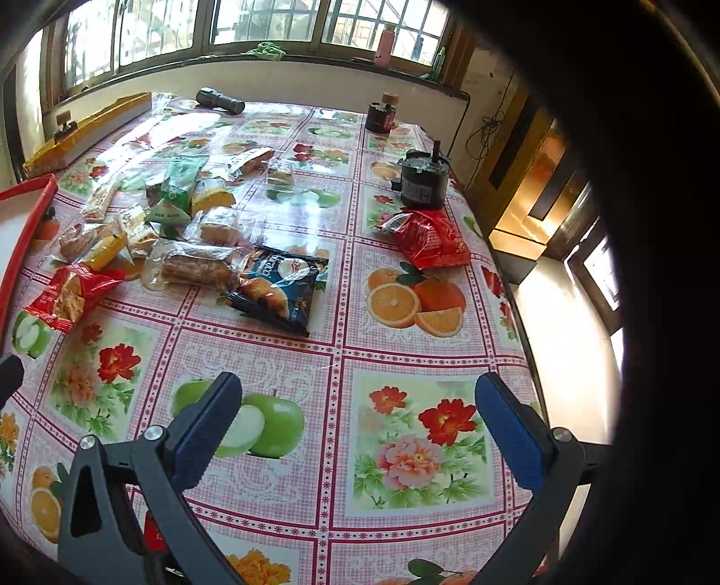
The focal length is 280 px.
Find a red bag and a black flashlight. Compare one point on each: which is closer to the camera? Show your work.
Red bag: pixel (426, 236), depth: about 23.9 cm
Black flashlight: pixel (211, 98), depth: about 45.8 cm
Compare the depths: 23.9 < 45.8
Answer: red bag
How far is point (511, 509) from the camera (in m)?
0.13
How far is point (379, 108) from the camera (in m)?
0.47
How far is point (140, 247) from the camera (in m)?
0.19
